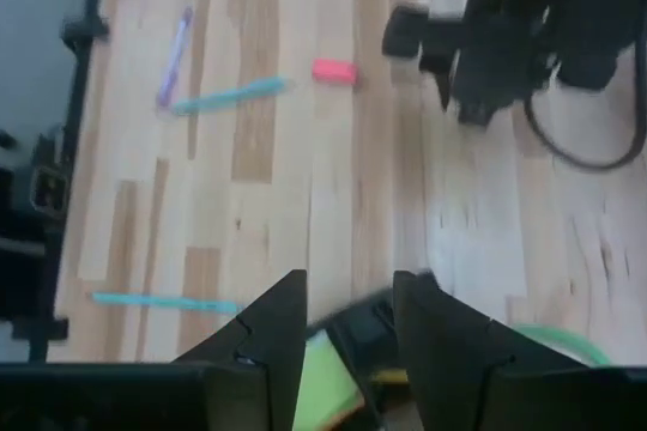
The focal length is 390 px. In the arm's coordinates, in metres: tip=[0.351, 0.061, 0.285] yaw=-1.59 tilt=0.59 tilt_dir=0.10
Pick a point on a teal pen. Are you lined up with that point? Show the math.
Teal pen: pixel (221, 307)
Going straight down, the gripper lands at: (346, 301)
Gap right in the image ≈ -0.130 m
Gap up in the image ≈ -0.006 m
Image right, in the arm's axes = (cos(yaw), sin(yaw)) = (cos(-1.59), sin(-1.59)) = (-0.019, -1.000)
Image up, in the arm's axes = (-sin(yaw), cos(yaw)) = (1.000, -0.019)
Move = gap right × image right + gap up × image up = -0.130 × (-0.019, -1.000) + (-0.006) × (1.000, -0.019) = (-0.004, 0.130) m
Goal = tip + move = (0.351, 0.061) + (-0.004, 0.130) = (0.347, 0.191) m
Distance to move = √((-0.004)² + 0.130²) = 0.130 m
Lined up (within 0.02 m)? 0.130 ≥ 0.02, so no
